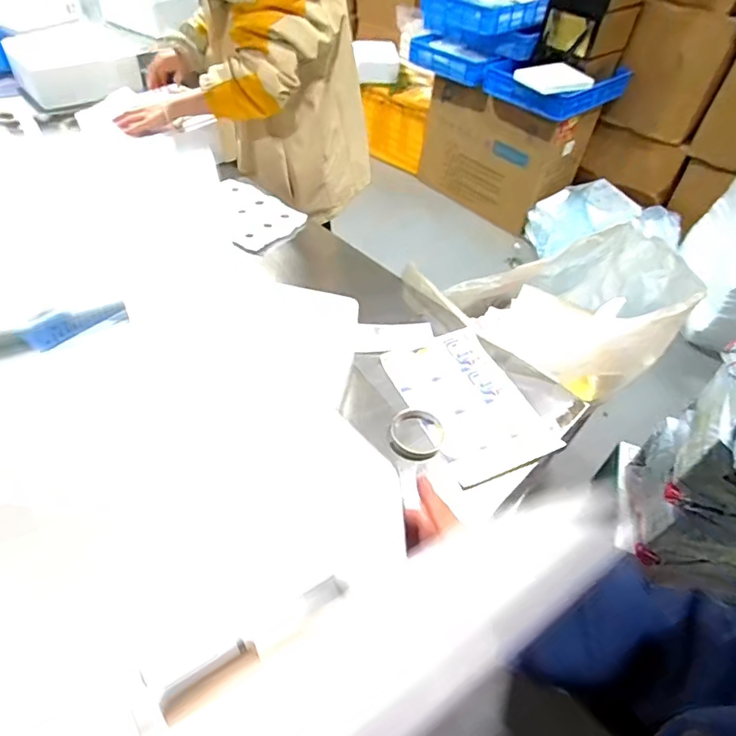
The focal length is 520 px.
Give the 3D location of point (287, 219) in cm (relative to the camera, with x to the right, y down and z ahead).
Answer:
(-17.6, -32.6, 113.4)

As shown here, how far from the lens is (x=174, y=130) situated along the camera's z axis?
112.6 centimetres

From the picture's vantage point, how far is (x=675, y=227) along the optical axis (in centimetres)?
183.8

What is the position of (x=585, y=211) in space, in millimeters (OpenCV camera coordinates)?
(858, -619, 2042)

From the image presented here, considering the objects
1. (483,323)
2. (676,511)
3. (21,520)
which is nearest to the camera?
(676,511)

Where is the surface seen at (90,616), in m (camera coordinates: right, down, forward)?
(-0.585, 0.523, 1.090)

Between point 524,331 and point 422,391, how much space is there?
0.343 m

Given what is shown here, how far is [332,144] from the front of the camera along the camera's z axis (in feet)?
4.223

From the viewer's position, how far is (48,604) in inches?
39.85

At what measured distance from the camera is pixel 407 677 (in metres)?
1.153

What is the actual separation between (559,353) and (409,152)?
5.972 ft

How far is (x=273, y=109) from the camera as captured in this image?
109.3 centimetres

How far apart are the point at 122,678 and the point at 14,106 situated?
56.88 inches

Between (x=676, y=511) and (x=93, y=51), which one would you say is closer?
(x=676, y=511)

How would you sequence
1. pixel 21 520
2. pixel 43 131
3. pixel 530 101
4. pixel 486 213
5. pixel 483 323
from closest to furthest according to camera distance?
pixel 21 520, pixel 483 323, pixel 43 131, pixel 530 101, pixel 486 213

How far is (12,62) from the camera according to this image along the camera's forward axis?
54.59 inches

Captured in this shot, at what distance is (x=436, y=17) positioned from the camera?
2035mm

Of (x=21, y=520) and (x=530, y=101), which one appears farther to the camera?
(x=530, y=101)

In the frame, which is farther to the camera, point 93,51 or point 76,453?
point 93,51

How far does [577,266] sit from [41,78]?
57.50 inches

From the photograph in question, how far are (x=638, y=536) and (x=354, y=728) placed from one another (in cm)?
74.8

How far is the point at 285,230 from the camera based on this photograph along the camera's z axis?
3.659ft

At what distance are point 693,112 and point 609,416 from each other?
3.504ft
